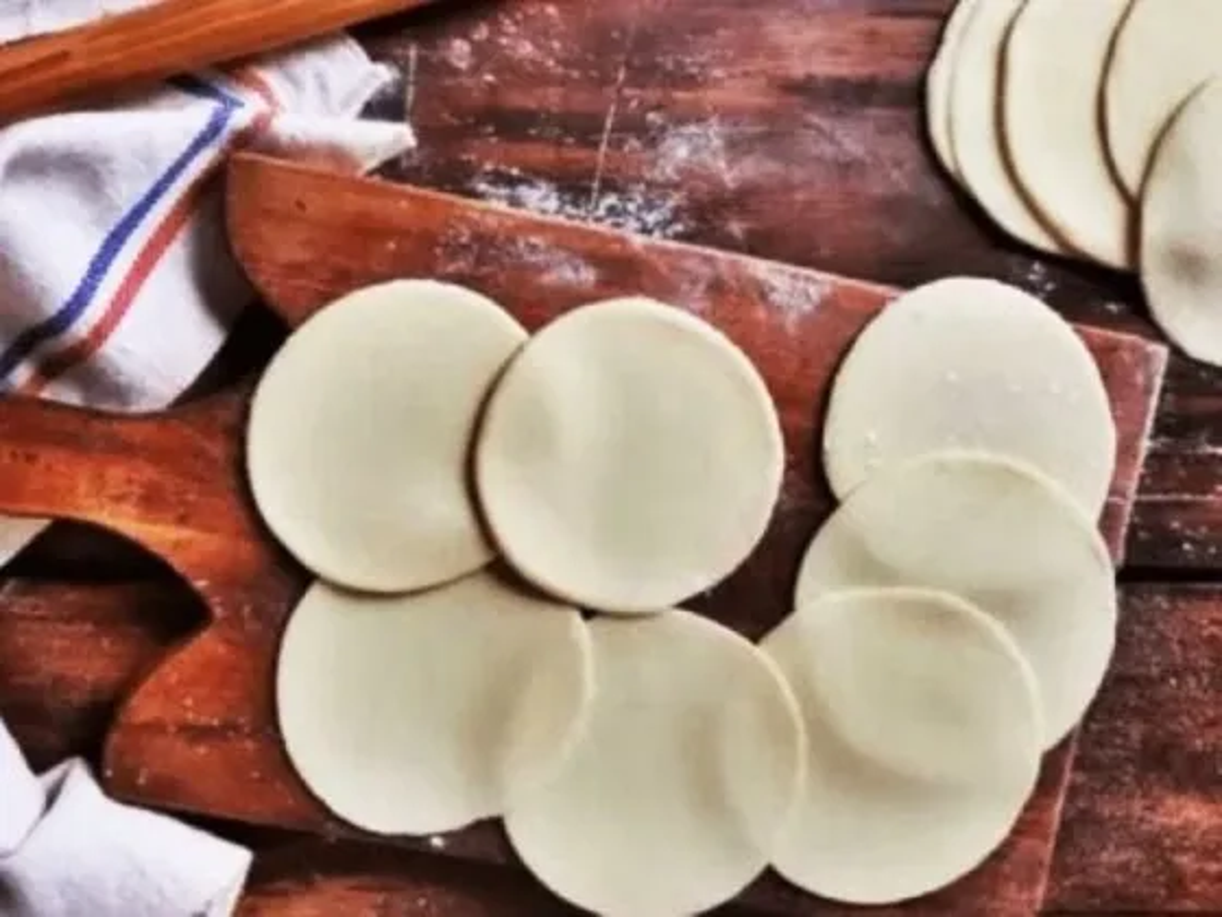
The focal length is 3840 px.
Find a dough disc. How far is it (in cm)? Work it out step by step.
Location: (983, 564)
Edge pixels: (854, 494), (1113, 632)
Size in the image = sqrt((1113 - 854)^2 + (632 - 494)^2) = 293 px
True size: about 10.8 cm
Depth = focal length * true size / size in the image = 3840 * 10.8 / 293 = 141.5 cm
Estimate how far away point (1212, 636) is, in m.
1.46
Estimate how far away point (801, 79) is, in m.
1.47
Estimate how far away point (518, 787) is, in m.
1.40
